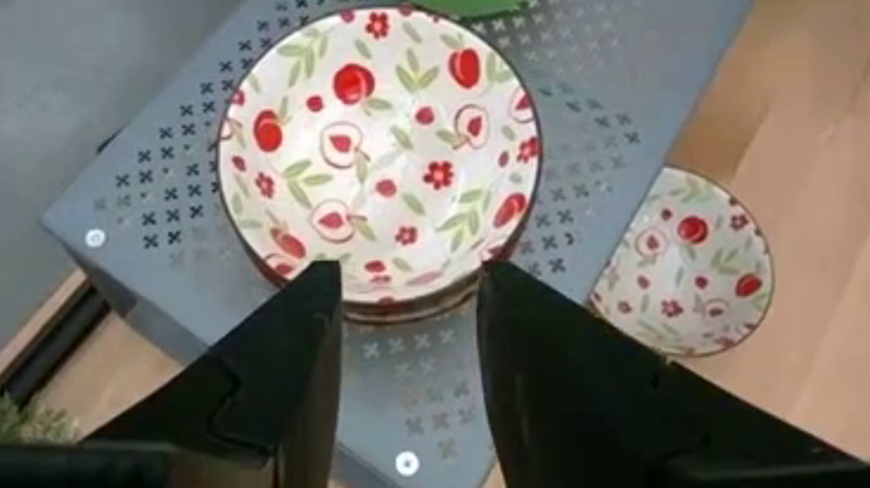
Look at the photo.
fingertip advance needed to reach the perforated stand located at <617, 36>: 0.313 m.
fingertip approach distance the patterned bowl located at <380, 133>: 0.220 m.
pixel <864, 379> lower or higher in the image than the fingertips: Lower.
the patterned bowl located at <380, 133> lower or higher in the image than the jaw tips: Higher.
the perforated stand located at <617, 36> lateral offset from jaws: 0.145 m to the right.
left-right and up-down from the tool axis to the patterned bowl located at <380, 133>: 0.012 m to the right; 0.045 m down.
